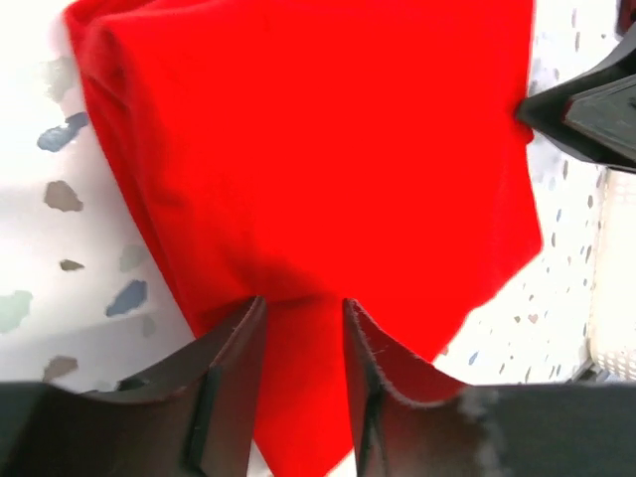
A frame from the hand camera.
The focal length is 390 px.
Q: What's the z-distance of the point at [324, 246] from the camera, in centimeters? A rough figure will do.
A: 16 cm
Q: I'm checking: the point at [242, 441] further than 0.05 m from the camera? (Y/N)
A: Y
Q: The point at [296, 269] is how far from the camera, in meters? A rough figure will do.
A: 0.16 m
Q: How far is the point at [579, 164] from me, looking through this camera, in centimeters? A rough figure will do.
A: 41 cm
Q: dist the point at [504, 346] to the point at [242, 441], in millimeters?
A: 308 mm
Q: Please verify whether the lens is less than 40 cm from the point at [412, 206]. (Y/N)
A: Y
